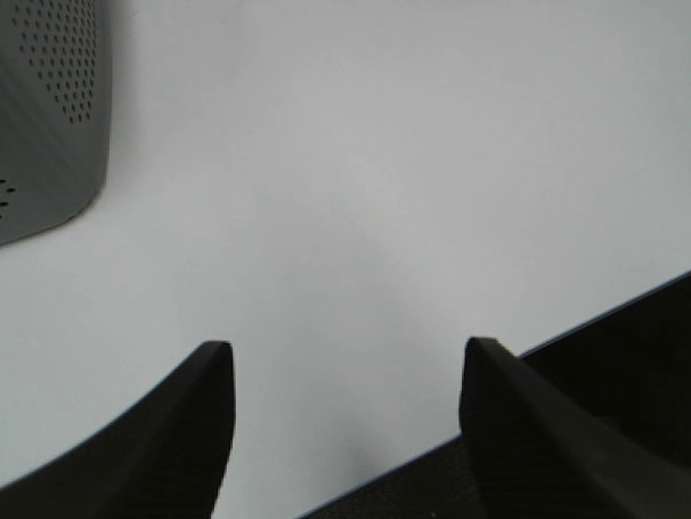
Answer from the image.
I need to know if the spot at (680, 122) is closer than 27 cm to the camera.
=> no
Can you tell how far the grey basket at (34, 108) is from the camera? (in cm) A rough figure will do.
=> 32 cm
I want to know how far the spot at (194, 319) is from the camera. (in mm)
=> 368 mm
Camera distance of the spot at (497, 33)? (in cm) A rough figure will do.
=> 46 cm
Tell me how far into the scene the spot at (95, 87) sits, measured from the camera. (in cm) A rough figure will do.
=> 42 cm
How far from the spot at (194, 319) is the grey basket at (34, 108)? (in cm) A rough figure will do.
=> 16 cm
